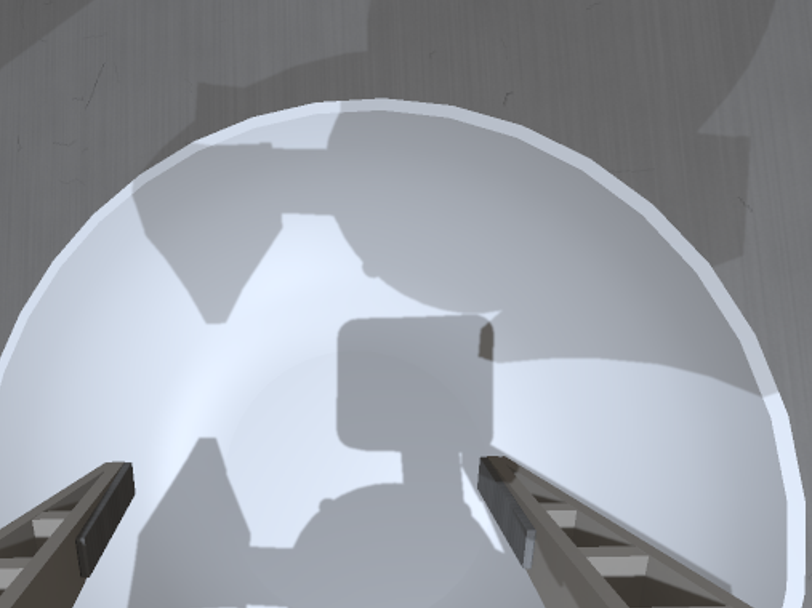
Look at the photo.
For a straight-on approach to the point at (670, 141), shift the end effector 102 millimetres right and 69 millimetres up.
With respect to the fingers, the bowl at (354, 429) is located on the right.
